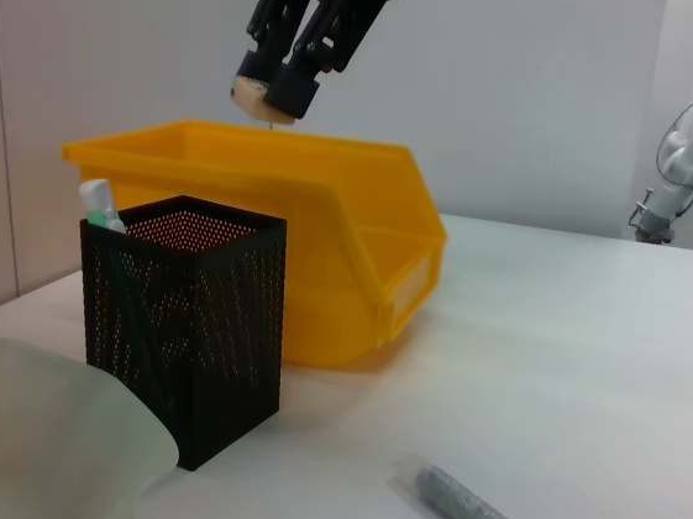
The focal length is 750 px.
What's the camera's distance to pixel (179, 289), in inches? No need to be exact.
13 inches

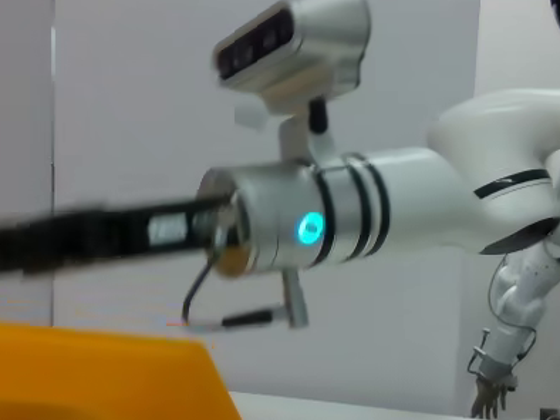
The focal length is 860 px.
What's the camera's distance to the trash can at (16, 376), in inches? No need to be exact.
21 inches

